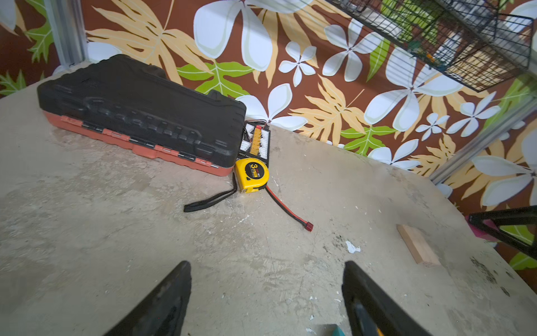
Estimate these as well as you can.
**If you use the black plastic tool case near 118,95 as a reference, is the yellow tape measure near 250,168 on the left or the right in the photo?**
right

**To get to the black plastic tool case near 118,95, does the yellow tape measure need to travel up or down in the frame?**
up

